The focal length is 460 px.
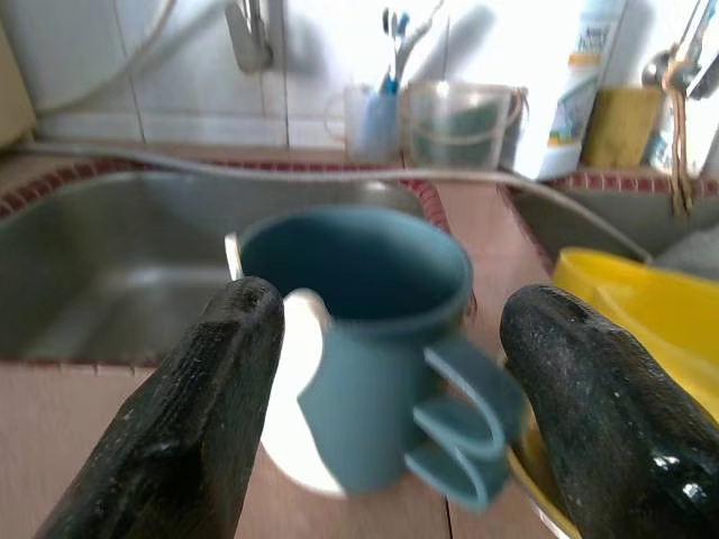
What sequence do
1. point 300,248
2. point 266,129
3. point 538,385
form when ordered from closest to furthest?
point 538,385 < point 300,248 < point 266,129

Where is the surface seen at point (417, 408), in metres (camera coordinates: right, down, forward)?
(0.018, 0.045, 0.146)

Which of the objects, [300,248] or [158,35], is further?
[158,35]

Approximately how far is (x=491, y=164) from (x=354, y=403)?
413 mm

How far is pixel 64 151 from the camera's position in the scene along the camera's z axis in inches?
20.72

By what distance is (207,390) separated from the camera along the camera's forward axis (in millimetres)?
62

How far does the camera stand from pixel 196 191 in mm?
529

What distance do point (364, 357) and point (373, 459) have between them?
1.93 inches

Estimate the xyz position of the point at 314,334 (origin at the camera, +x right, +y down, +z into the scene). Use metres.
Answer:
(-0.014, 0.018, 0.126)

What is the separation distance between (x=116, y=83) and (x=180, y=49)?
9.5 cm

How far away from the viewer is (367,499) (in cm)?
18.0

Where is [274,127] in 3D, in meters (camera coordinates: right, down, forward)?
(-0.115, -0.182, 0.581)

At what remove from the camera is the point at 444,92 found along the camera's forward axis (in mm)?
448

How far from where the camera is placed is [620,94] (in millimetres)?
527

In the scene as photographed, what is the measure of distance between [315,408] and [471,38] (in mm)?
519

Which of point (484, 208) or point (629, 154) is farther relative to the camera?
point (629, 154)

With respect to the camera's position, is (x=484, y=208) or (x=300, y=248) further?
(x=484, y=208)

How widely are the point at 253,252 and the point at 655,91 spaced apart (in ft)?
1.860

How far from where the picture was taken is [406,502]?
7.07 inches

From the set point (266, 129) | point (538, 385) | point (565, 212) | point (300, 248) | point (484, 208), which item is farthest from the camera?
point (266, 129)

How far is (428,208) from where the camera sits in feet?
1.473

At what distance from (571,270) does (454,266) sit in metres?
0.064

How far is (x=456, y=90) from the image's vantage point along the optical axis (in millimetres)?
445
